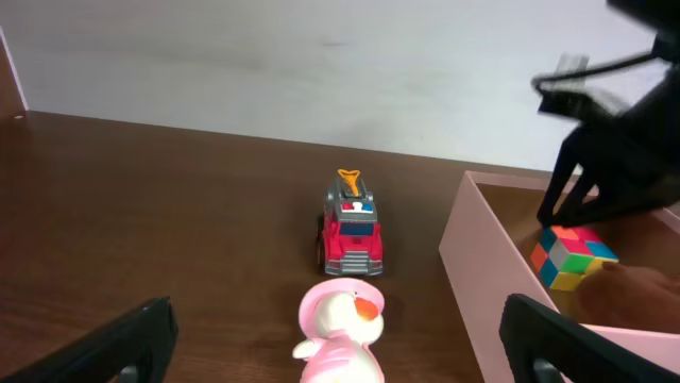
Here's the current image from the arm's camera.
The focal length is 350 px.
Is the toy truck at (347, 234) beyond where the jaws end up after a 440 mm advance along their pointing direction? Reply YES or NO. NO
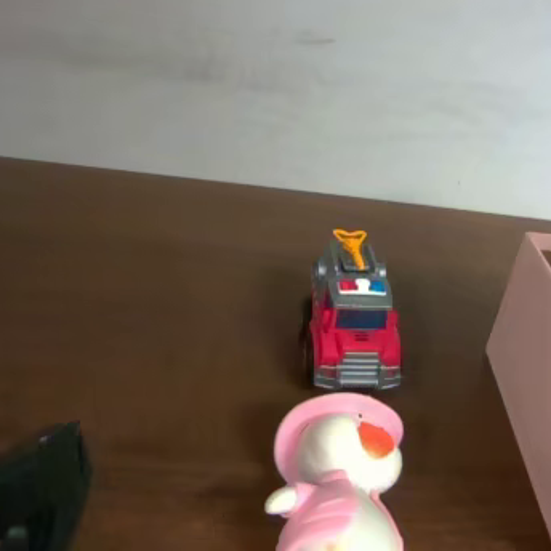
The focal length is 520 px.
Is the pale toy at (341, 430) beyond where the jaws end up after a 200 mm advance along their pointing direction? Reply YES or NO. NO
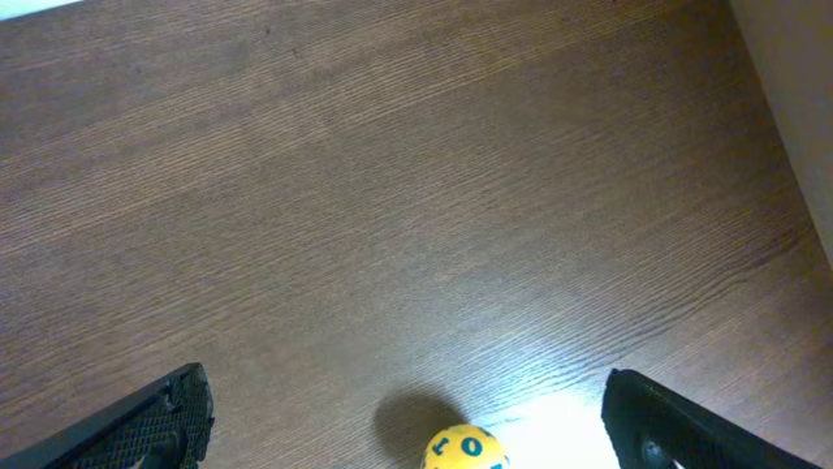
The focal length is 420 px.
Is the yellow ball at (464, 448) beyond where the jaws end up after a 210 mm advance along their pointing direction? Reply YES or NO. NO
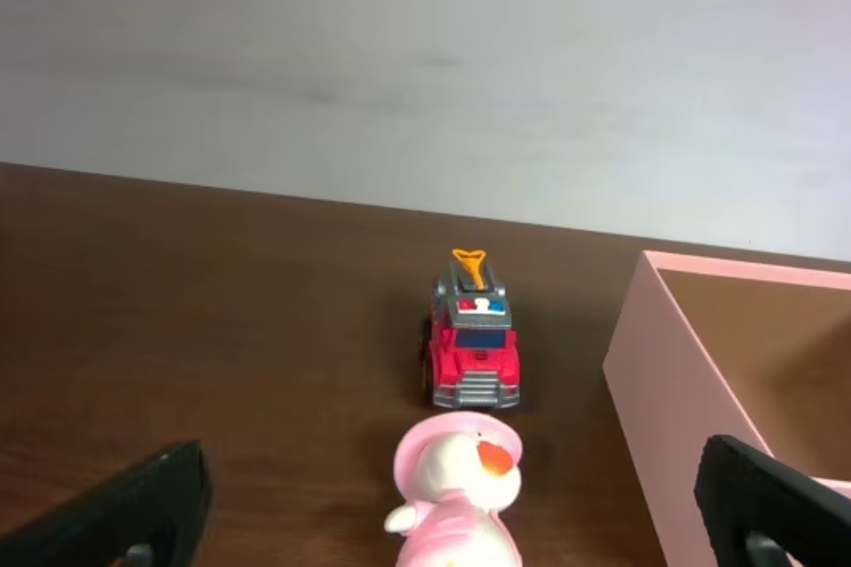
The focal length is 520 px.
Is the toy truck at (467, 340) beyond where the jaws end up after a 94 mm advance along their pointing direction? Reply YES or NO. YES
